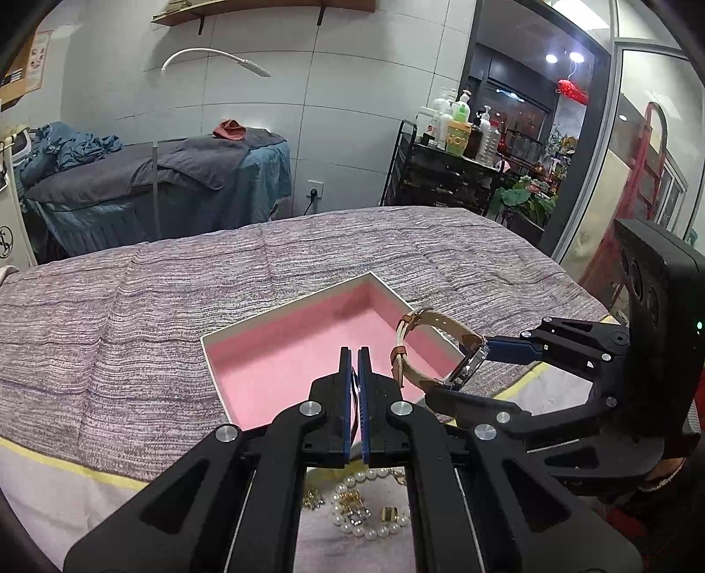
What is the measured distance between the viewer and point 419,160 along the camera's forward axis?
2.710 ft

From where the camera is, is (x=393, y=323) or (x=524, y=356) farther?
(x=393, y=323)

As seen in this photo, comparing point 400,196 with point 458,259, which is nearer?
point 458,259

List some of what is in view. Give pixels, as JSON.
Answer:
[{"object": "white pearl strand", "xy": [358, 531]}]

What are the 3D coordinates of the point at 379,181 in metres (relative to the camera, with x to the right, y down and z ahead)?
(0.145, -0.546, 1.361)

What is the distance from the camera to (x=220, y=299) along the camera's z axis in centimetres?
31.3

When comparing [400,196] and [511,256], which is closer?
[511,256]

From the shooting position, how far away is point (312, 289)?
1.134 feet

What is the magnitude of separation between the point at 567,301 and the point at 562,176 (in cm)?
433.2

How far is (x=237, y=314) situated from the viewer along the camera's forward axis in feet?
1.00

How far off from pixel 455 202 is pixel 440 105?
44.3 centimetres

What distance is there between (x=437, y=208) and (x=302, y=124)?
95.7 cm

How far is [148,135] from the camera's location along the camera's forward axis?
113.1 centimetres

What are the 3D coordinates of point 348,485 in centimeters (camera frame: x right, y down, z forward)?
(-0.3, 16.0, 17.2)

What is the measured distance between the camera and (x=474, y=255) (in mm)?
450

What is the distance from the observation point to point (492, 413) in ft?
0.36

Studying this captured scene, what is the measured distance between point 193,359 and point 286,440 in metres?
0.24

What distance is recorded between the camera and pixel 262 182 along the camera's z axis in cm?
83.9
